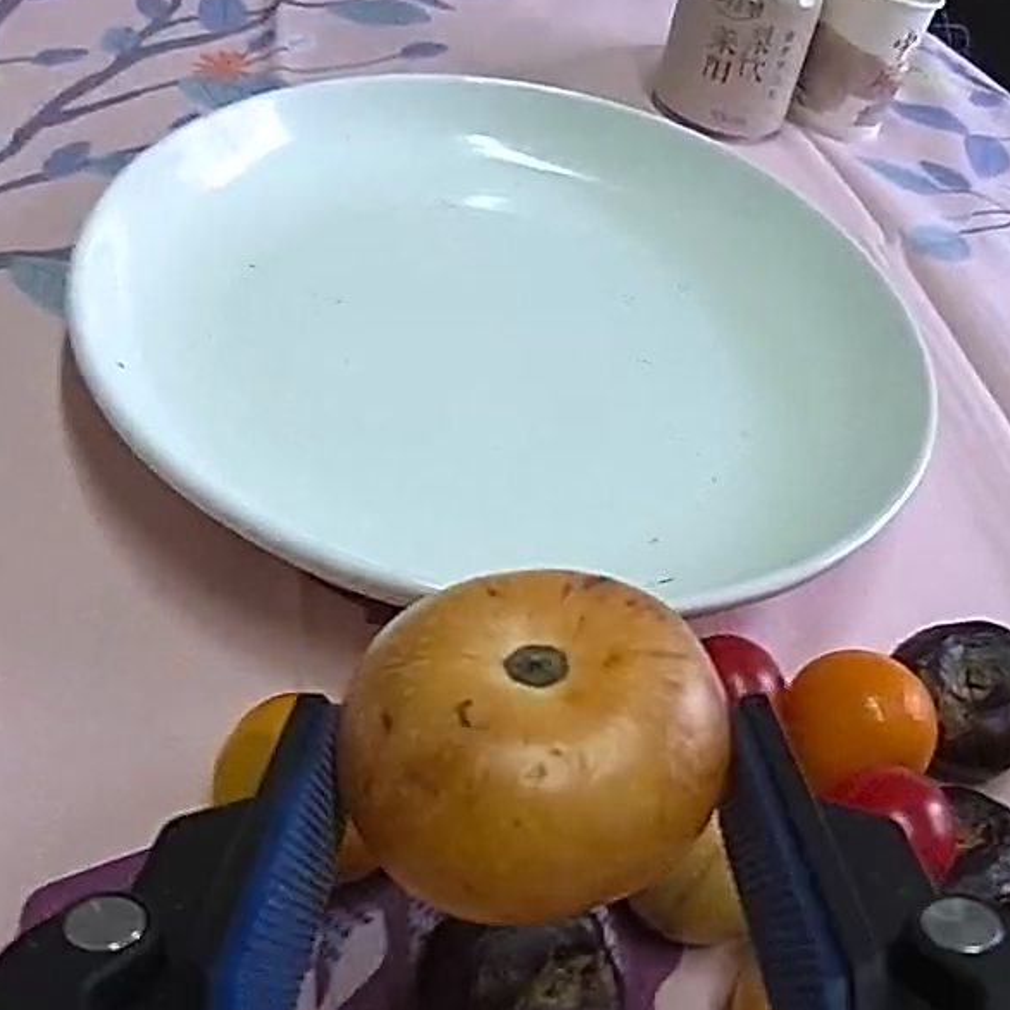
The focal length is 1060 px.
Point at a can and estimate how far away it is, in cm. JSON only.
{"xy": [740, 31], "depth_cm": 44.2}
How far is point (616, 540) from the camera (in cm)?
27.6
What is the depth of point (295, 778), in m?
0.103
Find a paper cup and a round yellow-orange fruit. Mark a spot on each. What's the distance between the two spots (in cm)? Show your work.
Paper cup: at (866, 40), depth: about 46.4 cm
Round yellow-orange fruit: at (529, 743), depth: about 10.4 cm
Gap across the image: about 28.3 cm
Depth gap = 46.4 - 10.4 = 36.0 cm
Straight-line distance = sqrt(gap across the image^2 + depth gap^2) = sqrt(28.3^2 + 36.0^2) = 45.8 cm
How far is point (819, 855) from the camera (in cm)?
8.9
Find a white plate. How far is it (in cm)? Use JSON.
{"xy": [504, 330], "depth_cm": 33.3}
